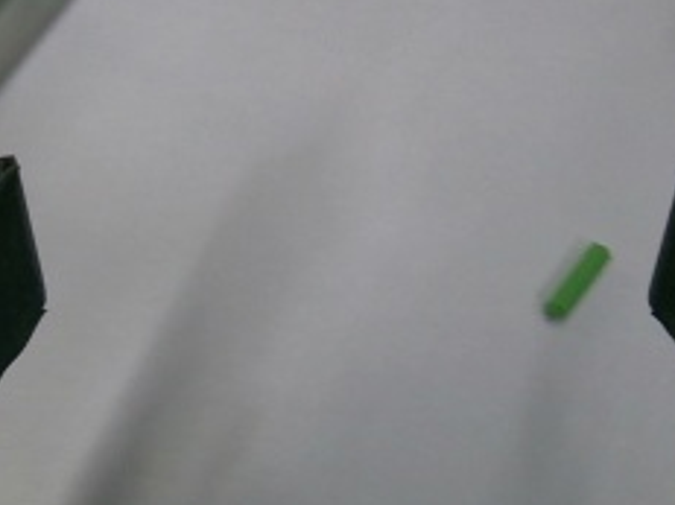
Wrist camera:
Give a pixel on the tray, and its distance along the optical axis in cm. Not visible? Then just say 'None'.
None
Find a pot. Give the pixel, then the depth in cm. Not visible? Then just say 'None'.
None
